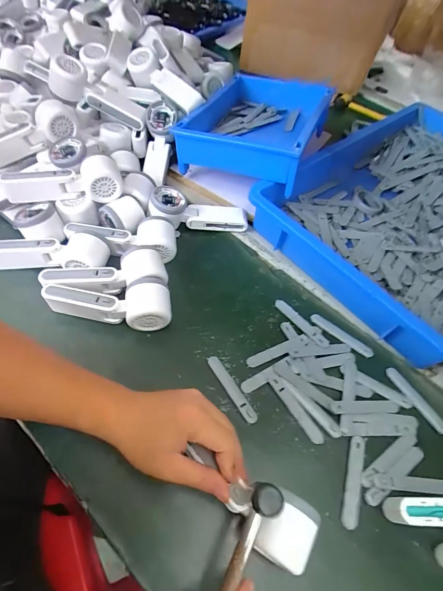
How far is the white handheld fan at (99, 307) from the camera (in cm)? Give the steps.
Edges: (46, 303), (171, 303)
Physical size ~ 17.1 cm
Size in the image = 171 - 46 = 125 px
Focal length ~ 330 px
Depth = focal length * physical size / size in the image = 330 * 17.1 / 125 = 45.1 cm
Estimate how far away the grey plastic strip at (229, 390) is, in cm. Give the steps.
Edges: (210, 357), (255, 422)
Physical size ~ 10.2 cm
Size in the image = sqrt((255 - 210)**2 + (422 - 357)**2) = 79 px
Depth = focal length * physical size / size in the image = 330 * 10.2 / 79 = 42.6 cm
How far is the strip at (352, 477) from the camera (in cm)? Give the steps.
Edges: (357, 436), (348, 529)
Physical size ~ 10.6 cm
Size in the image = sqrt((357 - 348)**2 + (529 - 436)**2) = 93 px
Depth = focal length * physical size / size in the image = 330 * 10.6 / 93 = 37.6 cm
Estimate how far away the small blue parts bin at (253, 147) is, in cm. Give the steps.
Edges: (175, 124), (305, 149)
Physical size ~ 24.9 cm
Size in the image = sqrt((305 - 175)**2 + (149 - 124)**2) = 132 px
Depth = focal length * physical size / size in the image = 330 * 24.9 / 132 = 62.2 cm
